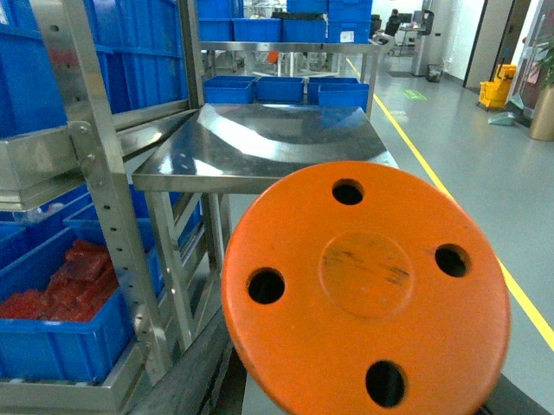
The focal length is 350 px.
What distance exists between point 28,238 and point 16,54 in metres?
0.778

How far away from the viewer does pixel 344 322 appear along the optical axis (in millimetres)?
73

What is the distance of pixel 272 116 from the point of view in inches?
42.91

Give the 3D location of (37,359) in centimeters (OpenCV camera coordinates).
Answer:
(-52.8, 30.9, 74.3)

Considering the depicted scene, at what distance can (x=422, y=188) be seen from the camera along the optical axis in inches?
3.14

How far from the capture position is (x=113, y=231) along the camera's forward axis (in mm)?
670

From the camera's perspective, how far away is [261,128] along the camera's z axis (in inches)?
38.39

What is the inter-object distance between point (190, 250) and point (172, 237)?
1.804ft

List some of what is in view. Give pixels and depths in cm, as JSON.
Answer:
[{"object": "orange cap", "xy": [363, 286], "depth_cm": 7.6}]

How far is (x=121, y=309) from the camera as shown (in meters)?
0.813

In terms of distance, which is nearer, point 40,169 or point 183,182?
point 40,169

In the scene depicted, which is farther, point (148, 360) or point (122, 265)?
point (148, 360)

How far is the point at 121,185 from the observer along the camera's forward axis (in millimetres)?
640

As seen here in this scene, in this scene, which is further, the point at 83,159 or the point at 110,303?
the point at 110,303

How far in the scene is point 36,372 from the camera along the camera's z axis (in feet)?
2.495

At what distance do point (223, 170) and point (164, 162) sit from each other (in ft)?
0.441

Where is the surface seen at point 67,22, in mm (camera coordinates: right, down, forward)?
(-303, -272, 484)

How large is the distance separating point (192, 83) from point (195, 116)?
5.90 inches
